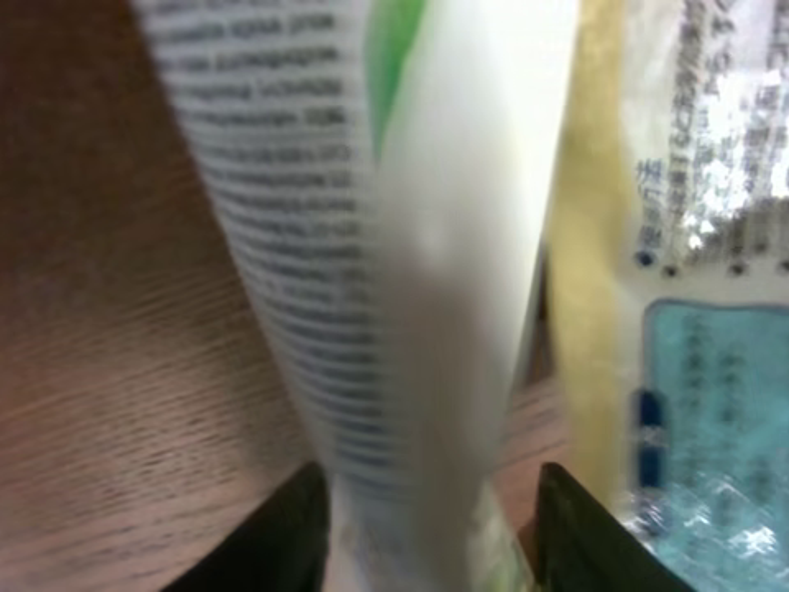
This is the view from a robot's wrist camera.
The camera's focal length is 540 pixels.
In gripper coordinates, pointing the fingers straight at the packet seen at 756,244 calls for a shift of 57 mm right and 41 mm up.
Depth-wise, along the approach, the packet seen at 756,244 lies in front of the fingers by 16 mm.
